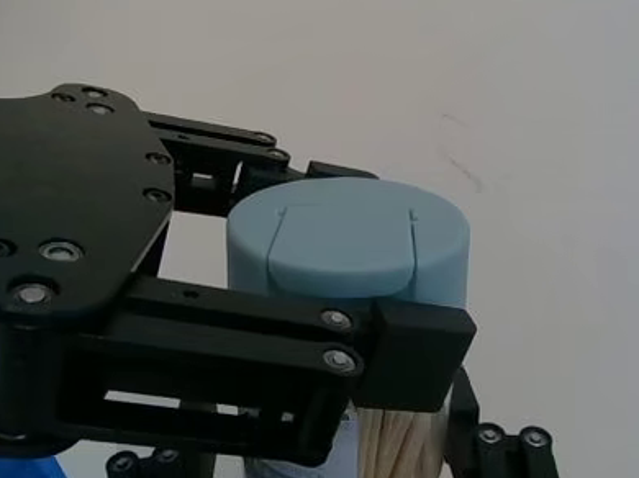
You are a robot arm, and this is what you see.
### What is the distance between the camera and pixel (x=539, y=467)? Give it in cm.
13.6 cm

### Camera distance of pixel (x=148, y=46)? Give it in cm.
54.1 cm

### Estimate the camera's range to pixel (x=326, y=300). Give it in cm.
10.3 cm

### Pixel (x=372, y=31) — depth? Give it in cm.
43.3 cm

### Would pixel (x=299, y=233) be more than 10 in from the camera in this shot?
No

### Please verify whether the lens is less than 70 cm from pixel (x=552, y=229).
Yes

